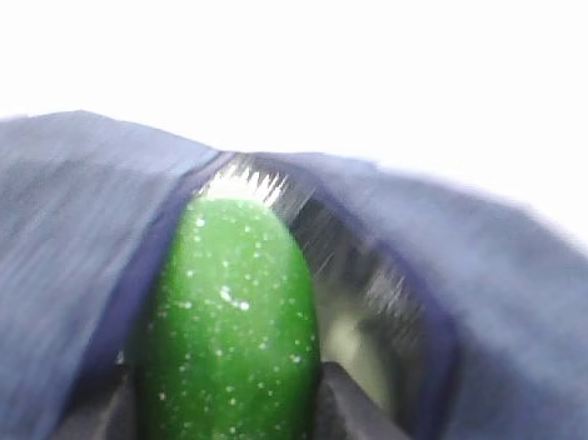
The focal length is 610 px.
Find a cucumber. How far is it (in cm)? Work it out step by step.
Pixel: (227, 355)
Edges: (138, 396), (312, 408)
Apparent span = sqrt((312 - 138)**2 + (408 - 396)**2) = 174 px
Actual span ~ 3.1 cm
Depth = focal length * actual span / apparent span = 610 * 3.1 / 174 = 10.9 cm
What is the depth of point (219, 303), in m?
0.106
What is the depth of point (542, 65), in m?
0.219
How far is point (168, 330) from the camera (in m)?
0.105
